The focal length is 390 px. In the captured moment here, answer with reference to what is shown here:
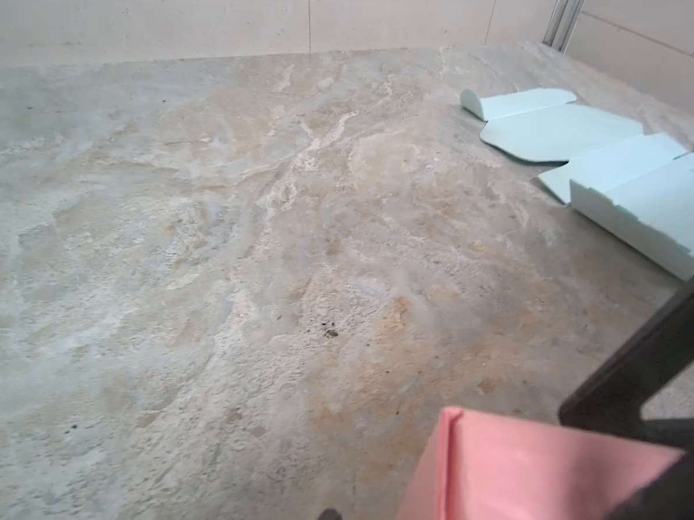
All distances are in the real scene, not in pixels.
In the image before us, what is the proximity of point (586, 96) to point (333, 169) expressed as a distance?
15.79 inches

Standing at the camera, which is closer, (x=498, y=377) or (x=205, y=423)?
(x=205, y=423)

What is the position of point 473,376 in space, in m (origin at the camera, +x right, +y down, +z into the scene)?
(0.066, 0.057, 0.191)

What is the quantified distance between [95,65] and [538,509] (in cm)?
50.8

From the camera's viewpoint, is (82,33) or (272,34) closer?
(82,33)

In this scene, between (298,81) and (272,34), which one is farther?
(272,34)

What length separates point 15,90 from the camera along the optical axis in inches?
14.81

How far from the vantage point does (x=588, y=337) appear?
0.703 feet

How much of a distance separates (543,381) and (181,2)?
0.50 meters

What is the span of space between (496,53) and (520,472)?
66.9cm

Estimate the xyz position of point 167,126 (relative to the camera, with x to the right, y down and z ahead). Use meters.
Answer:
(-0.145, -0.101, 0.354)

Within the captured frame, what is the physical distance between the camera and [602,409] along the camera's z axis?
0.245 feet

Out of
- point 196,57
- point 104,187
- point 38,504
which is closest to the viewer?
point 38,504

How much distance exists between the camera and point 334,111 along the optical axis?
403 mm

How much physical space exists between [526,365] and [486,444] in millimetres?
157

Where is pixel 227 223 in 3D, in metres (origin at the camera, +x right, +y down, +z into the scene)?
(-0.076, -0.020, 0.267)

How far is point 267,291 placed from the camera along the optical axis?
8.91 inches

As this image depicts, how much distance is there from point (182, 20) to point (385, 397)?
465mm

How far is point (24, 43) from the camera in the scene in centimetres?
43.1

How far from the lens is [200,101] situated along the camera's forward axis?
0.39 m

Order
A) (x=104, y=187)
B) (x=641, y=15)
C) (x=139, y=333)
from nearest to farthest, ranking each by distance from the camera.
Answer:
(x=139, y=333) < (x=104, y=187) < (x=641, y=15)

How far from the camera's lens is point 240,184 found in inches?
11.84

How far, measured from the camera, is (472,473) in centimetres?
5.8
